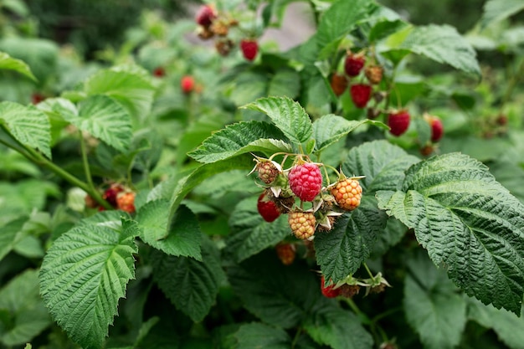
More than 0.3 inches wide: is that true of the ripe red raspberry located at (x=305, y=181)? Answer yes or no. yes
What is the direct line distance between the ripe red raspberry located at (x=305, y=181) and the large green leaf located at (x=240, y=141)? (in inches) No need to be exact. Tell me briefly. Looks like 2 inches.
I'd like the distance from the camera to the large green leaf located at (x=240, y=141). (in inches) No need to be exact. Tell me briefly. Close to 18 inches.
